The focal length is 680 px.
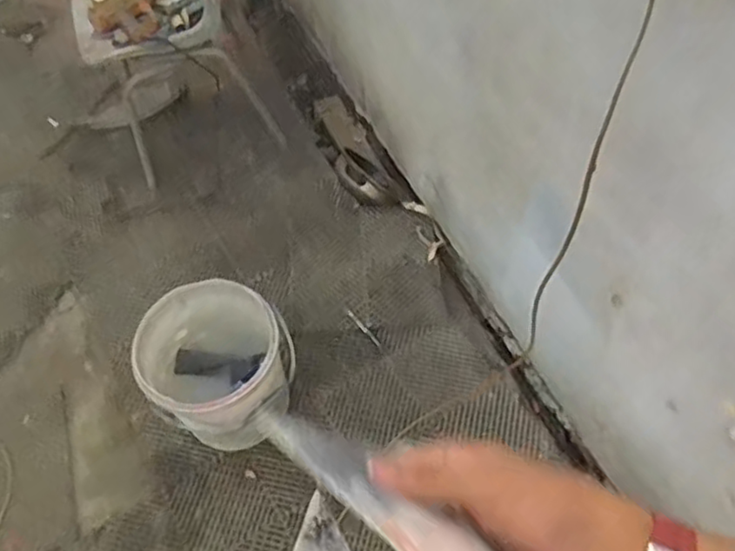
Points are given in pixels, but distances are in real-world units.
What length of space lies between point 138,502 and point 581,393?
100.7 centimetres

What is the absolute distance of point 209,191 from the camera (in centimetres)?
204.5

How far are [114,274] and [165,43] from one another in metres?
0.64

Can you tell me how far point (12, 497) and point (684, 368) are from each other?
1459mm

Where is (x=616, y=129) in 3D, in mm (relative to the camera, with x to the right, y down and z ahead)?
(336, -198, 916)

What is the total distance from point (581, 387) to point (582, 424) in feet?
0.48

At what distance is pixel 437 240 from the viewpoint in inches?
74.56

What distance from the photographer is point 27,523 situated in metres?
1.53

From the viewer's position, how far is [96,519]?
4.976 feet

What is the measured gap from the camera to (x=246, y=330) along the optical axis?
1.50 meters

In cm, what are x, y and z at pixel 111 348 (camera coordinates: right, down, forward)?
(-67.2, 19.3, 177.9)

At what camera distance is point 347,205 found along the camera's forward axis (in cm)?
197.1

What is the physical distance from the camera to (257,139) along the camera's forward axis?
2100mm

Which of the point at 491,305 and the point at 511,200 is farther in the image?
the point at 491,305

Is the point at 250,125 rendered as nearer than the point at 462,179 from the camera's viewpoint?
No

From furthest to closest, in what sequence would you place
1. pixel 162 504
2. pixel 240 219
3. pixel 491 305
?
pixel 240 219 → pixel 491 305 → pixel 162 504

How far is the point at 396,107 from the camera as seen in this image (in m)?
1.81

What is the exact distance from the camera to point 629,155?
3.032 feet

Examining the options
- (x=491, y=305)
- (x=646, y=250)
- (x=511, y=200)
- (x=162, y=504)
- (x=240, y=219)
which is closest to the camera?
(x=646, y=250)

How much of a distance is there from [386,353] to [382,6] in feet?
2.71

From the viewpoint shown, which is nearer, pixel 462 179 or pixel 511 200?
pixel 511 200

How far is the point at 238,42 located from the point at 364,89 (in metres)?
0.60

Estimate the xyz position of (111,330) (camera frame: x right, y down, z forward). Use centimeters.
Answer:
(-68.6, 14.8, 181.7)
